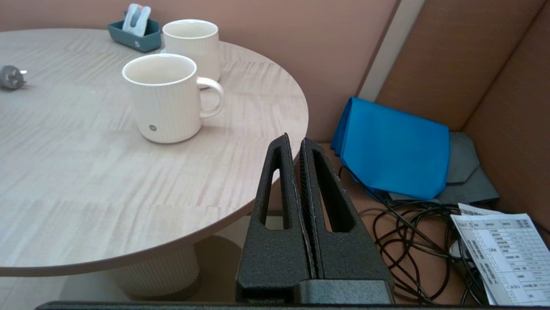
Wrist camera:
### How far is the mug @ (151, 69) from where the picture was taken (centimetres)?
38.0 centimetres

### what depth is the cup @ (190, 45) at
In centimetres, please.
45.0 centimetres

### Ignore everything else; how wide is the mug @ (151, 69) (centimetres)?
11.4 centimetres

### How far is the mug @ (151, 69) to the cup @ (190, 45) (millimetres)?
97 millimetres

